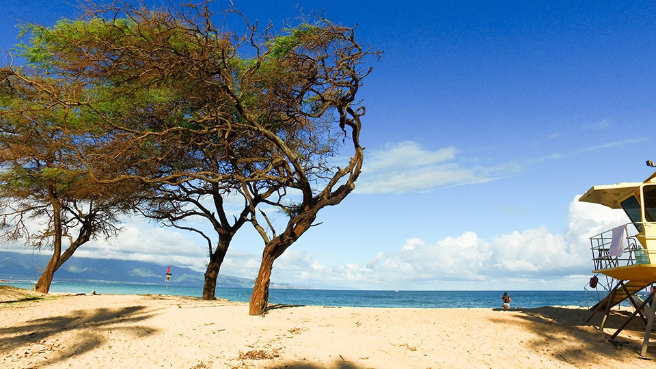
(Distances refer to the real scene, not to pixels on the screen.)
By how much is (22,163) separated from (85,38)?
10.7m

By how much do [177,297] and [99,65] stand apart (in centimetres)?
1316

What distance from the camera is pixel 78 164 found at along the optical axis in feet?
65.6

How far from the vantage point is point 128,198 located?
1944 centimetres

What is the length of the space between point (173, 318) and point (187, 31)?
9247mm

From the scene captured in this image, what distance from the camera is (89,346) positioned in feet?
37.7

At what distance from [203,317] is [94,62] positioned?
879cm

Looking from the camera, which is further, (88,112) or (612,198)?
(88,112)

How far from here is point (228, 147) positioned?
1609 centimetres

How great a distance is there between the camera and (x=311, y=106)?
18547 mm

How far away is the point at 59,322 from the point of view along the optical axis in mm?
14258

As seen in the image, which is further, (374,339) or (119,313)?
(119,313)

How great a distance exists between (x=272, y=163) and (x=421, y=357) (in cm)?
836

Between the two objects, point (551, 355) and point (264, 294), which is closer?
point (551, 355)

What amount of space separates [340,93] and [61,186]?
15.2 meters

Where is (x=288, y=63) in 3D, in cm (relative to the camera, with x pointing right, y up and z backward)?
(-142, 435, -1580)

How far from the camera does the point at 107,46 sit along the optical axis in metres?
13.5

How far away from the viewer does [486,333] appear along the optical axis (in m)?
13.1

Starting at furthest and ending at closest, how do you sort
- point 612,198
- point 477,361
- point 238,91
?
point 238,91 > point 612,198 > point 477,361

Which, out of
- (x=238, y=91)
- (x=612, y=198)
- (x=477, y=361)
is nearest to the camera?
(x=477, y=361)

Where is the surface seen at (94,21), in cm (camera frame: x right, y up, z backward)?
(-873, 610, -1639)

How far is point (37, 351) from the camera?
11078mm

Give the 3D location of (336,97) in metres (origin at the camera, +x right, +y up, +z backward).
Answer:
(0.31, 3.16, -15.89)
